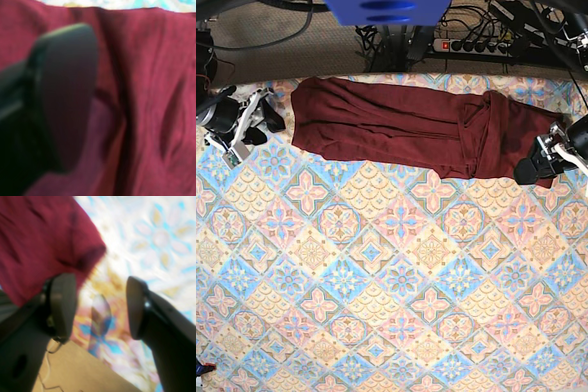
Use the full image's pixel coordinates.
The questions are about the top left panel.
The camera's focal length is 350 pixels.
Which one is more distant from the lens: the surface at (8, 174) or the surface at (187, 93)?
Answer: The surface at (187, 93).
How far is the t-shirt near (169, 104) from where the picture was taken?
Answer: Roughly 9.7 inches.
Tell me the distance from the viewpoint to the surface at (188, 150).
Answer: Roughly 10.0 inches.
